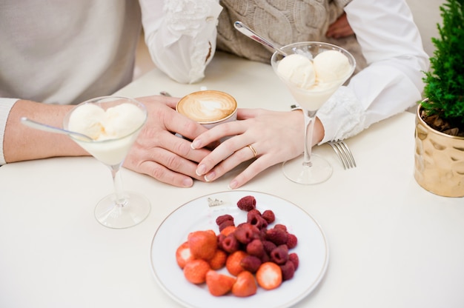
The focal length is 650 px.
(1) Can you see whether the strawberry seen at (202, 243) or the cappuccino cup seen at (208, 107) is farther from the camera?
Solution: cappuccino cup
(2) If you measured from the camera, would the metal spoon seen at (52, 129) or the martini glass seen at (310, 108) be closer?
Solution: metal spoon
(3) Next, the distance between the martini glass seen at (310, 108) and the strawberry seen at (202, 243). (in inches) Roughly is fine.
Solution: 10
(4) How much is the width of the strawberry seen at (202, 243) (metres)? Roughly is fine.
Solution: 0.03
